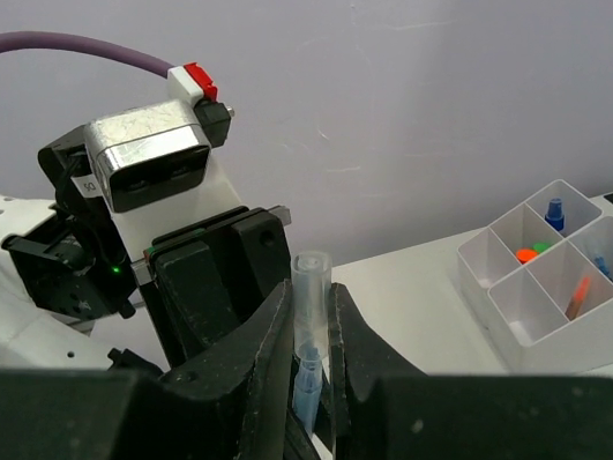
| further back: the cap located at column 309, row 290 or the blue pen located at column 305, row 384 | blue pen |
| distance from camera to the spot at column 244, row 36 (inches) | 24 |
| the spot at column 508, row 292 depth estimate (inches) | 20 |
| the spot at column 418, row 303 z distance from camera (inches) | 25 |
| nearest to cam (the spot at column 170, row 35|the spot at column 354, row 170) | spot at column 170, row 35 |
